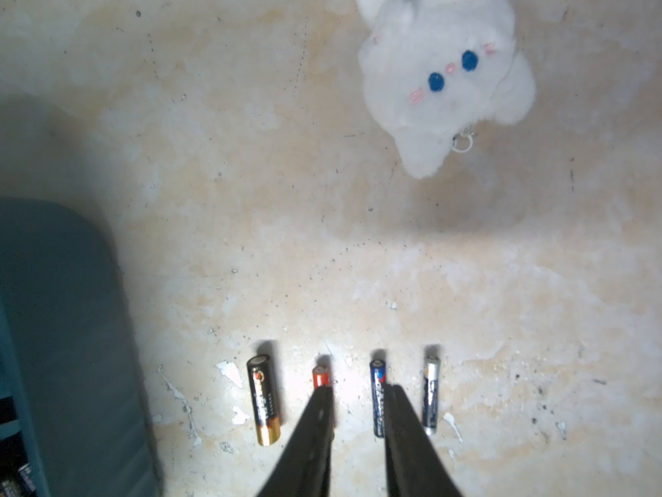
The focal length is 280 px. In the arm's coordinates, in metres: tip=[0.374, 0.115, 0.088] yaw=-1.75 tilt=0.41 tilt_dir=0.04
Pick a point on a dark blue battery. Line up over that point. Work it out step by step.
Dark blue battery: pixel (377, 365)
Where the gripper would land: (363, 325)
Gap right in the picture ≈ 0.008 m
Gap up in the picture ≈ -0.020 m
Picture right, in the arm's axes = (cos(yaw), sin(yaw)) = (cos(-1.75), sin(-1.75)) = (-0.178, -0.984)
Picture up, in the arm's axes = (-sin(yaw), cos(yaw)) = (0.984, -0.178)
Move = gap right · picture right + gap up · picture up = 0.008 · (-0.178, -0.984) + (-0.020) · (0.984, -0.178) = (-0.021, -0.004) m
Goal = tip + move = (0.374, 0.115) + (-0.021, -0.004) = (0.353, 0.111) m
Length of the move = √((-0.021)² + (-0.004)²) = 0.021 m
Lined up already (within 0.02 m)? 0.021 ≥ 0.02, so no
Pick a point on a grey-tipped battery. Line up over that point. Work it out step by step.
Grey-tipped battery: pixel (432, 361)
Where the gripper would land: (363, 325)
Gap right in the picture ≈ 0.040 m
Gap up in the picture ≈ -0.016 m
Picture right, in the arm's axes = (cos(yaw), sin(yaw)) = (cos(-1.75), sin(-1.75)) = (-0.178, -0.984)
Picture up, in the arm's axes = (-sin(yaw), cos(yaw)) = (0.984, -0.178)
Move = gap right · picture right + gap up · picture up = 0.040 · (-0.178, -0.984) + (-0.016) · (0.984, -0.178) = (-0.023, -0.037) m
Goal = tip + move = (0.374, 0.115) + (-0.023, -0.037) = (0.351, 0.078) m
Length of the move = √((-0.023)² + (-0.037)²) = 0.044 m
Lined up already (within 0.02 m)? 0.044 ≥ 0.02, so no
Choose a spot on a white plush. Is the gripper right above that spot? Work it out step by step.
White plush: pixel (424, 33)
Where the gripper would land: (363, 325)
Gap right in the picture ≈ 0.024 m
Gap up in the picture ≈ 0.131 m
Picture right, in the arm's axes = (cos(yaw), sin(yaw)) = (cos(-1.75), sin(-1.75)) = (-0.178, -0.984)
Picture up, in the arm's axes = (-sin(yaw), cos(yaw)) = (0.984, -0.178)
Move = gap right · picture right + gap up · picture up = 0.024 · (-0.178, -0.984) + 0.131 · (0.984, -0.178) = (0.125, -0.047) m
Goal = tip + move = (0.374, 0.115) + (0.125, -0.047) = (0.499, 0.068) m
Length of the move = √(0.125² + (-0.047)²) = 0.134 m
Lined up (within 0.02 m)? 0.134 ≥ 0.02, so no
